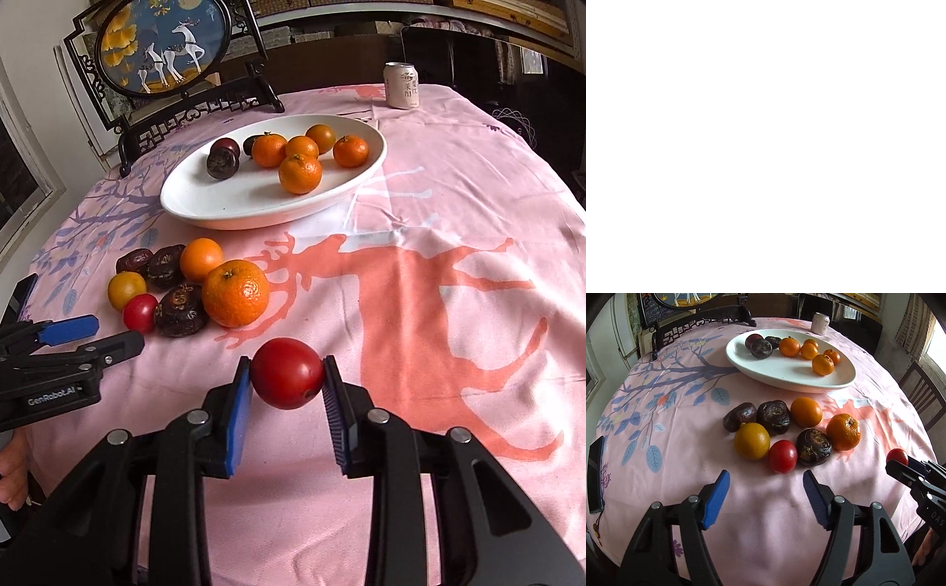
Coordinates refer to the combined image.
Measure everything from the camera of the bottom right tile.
Q1. Measure the yellow-orange fruit seen at (x=751, y=441) to the mandarin seen at (x=844, y=432), straight line. [inches] Use a full sentence.
A1. The straight-line distance between the yellow-orange fruit seen at (x=751, y=441) and the mandarin seen at (x=844, y=432) is 3.9 in.

Q2. Planning a pinch grasp on the red tomato seen at (x=782, y=456): how wide is it, in inches? Use a full sentence.
A2. Side to side, the width of the red tomato seen at (x=782, y=456) is about 1.1 in.

Q3. would the yellow-orange fruit seen at (x=751, y=441) be more than 0.6 in across
True or false?
A3. true

